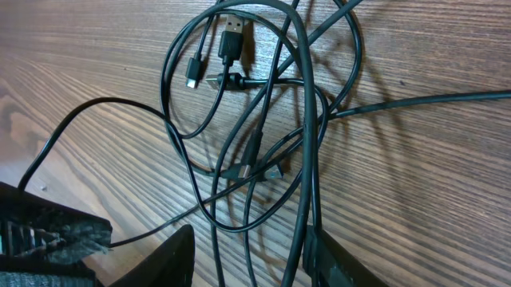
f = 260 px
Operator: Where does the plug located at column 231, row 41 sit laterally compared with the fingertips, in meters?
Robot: left: 0.014 m
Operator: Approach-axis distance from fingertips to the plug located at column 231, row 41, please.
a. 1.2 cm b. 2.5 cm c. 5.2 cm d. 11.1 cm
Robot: d
